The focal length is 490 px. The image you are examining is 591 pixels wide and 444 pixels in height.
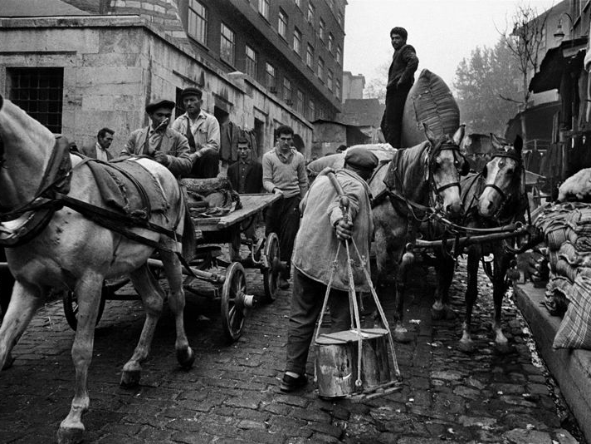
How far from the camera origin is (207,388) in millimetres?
4172

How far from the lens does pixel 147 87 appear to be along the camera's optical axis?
11.1m

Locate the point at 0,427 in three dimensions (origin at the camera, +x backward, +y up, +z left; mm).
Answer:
(-3366, -1404, 2016)

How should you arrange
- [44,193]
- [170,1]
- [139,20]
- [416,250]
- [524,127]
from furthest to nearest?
[524,127] → [170,1] → [139,20] → [416,250] → [44,193]

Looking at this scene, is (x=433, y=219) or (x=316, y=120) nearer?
(x=433, y=219)

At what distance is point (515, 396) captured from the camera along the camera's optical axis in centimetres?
416

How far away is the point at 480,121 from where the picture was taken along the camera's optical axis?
55.6 m

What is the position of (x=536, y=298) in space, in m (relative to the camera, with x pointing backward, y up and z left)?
(-6.13, -0.98, -3.08)

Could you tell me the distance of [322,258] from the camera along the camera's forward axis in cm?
416

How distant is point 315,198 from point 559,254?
8.79ft

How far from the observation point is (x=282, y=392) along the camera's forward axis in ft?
13.5

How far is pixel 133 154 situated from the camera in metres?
5.38

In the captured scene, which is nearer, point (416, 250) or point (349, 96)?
point (416, 250)

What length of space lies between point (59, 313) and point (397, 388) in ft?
16.5

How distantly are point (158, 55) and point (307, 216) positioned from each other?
8759 mm

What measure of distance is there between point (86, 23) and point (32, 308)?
9818mm

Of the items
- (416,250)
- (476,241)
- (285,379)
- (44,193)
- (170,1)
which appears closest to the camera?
(44,193)

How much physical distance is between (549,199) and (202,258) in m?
8.57

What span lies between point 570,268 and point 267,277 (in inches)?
151

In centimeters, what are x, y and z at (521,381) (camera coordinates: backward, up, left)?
(-449, -149, -211)

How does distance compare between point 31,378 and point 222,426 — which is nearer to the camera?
point 222,426

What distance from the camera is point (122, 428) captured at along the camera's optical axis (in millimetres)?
3423

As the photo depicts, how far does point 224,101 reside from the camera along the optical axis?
1532 centimetres
